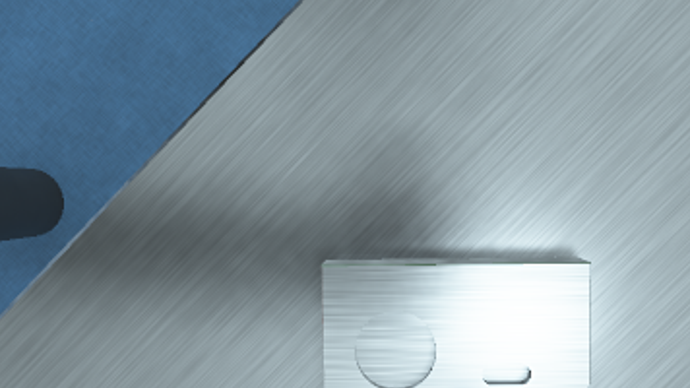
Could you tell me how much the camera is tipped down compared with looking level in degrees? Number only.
87
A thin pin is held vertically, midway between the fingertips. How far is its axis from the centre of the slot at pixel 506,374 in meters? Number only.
0.06
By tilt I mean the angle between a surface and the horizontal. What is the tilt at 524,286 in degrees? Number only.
0
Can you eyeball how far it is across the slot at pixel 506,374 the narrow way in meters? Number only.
0.01
